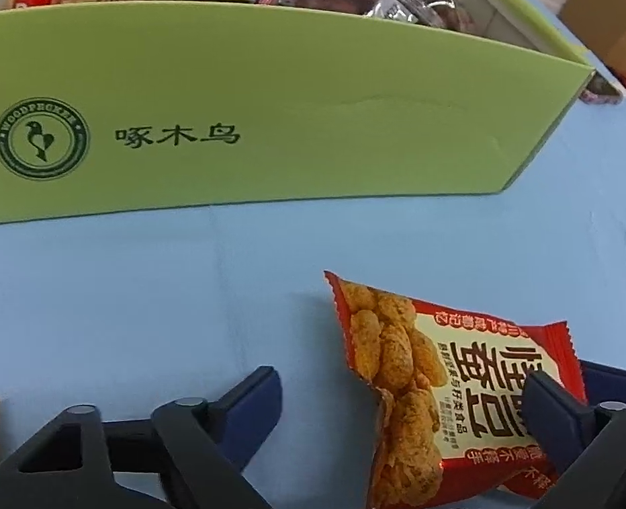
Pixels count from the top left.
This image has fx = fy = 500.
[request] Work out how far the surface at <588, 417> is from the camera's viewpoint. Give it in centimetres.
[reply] It's 9.2 centimetres away.
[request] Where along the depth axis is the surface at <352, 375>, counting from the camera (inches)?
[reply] Roughly 6.9 inches from the viewpoint.
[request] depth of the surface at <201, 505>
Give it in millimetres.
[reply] It's about 68 millimetres away.
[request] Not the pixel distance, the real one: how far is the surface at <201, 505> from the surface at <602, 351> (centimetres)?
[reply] Roughly 21.4 centimetres.
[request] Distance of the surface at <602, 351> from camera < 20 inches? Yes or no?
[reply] yes
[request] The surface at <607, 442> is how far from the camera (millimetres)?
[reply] Roughly 73 millimetres from the viewpoint.
